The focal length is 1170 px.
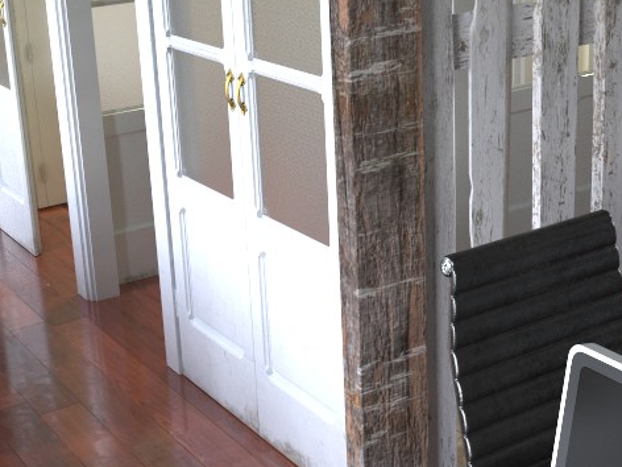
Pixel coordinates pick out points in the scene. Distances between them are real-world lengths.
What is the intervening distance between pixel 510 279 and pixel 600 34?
0.76 meters

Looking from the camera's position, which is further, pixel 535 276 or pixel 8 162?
pixel 8 162

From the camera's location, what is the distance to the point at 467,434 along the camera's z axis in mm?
2175

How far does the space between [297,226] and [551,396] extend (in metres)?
1.07

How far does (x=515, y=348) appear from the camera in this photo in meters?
2.24

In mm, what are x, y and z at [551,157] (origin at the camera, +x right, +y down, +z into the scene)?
(552, -175, 2678)

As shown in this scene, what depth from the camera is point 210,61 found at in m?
3.37

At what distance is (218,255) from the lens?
3605 millimetres

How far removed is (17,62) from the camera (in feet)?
16.1

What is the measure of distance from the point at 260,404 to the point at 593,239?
4.97ft

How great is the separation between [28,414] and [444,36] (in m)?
2.09

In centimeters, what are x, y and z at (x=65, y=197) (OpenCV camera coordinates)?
(-123, -18, 583)

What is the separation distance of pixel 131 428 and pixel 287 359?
0.65 meters

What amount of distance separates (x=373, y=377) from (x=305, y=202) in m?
0.73

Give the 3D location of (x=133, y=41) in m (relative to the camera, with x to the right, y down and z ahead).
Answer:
(-0.70, -0.76, 4.57)

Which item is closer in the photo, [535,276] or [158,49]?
[535,276]

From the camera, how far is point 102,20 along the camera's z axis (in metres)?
4.47

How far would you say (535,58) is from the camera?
259 centimetres

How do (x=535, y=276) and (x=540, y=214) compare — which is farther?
(x=540, y=214)

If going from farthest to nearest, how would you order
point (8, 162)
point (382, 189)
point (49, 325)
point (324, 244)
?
point (8, 162) > point (49, 325) > point (324, 244) > point (382, 189)

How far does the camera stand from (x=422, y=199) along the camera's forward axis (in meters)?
2.44

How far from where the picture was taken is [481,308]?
2.19 meters

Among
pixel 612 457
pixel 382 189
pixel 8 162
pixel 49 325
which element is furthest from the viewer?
pixel 8 162
